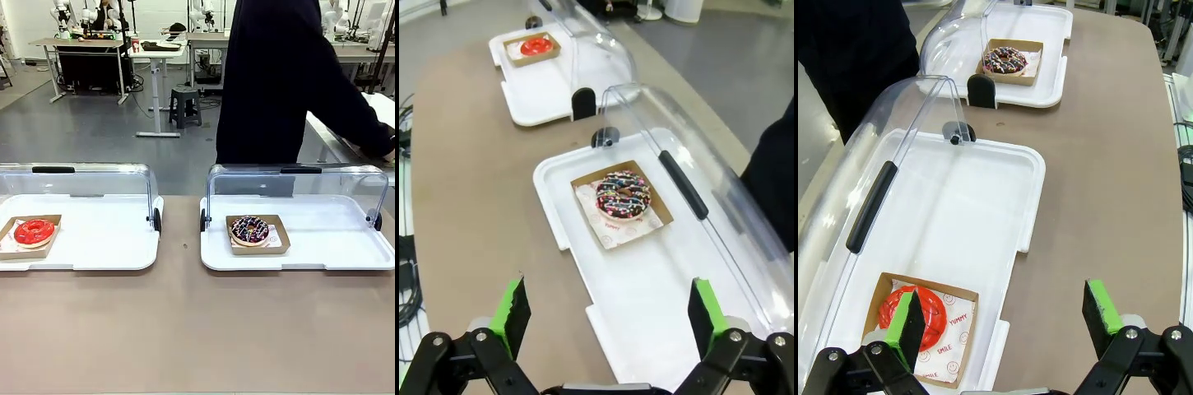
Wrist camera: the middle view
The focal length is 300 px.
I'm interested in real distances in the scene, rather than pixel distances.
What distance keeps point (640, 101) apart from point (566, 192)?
0.209m

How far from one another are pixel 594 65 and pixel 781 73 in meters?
2.825

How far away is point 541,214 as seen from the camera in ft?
1.695

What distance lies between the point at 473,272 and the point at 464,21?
331.4 centimetres

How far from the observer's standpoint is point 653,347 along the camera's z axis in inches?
15.49

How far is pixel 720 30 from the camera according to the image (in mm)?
2808

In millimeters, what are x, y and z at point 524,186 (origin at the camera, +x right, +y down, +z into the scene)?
(-135, -21, 547)

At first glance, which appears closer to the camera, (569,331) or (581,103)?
(569,331)

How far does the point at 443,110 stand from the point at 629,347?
675 mm

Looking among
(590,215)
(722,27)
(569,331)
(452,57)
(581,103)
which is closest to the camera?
(569,331)

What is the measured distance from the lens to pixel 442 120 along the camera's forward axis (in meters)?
0.643

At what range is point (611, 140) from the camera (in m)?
0.546

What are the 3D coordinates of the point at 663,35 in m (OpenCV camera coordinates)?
(0.654, -1.611, 2.593)

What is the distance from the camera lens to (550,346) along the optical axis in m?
0.400

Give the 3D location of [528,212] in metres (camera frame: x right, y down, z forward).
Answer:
(-0.120, 0.027, 0.518)

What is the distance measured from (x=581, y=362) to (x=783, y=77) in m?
3.092

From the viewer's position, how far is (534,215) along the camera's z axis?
0.515 metres

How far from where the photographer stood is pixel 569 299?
439 mm

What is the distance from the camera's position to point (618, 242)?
48.1cm

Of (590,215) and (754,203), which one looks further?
(590,215)

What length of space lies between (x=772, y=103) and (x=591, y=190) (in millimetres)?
2314

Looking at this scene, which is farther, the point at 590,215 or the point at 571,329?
the point at 590,215

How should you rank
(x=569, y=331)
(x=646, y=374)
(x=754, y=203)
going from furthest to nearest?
(x=569, y=331) → (x=646, y=374) → (x=754, y=203)
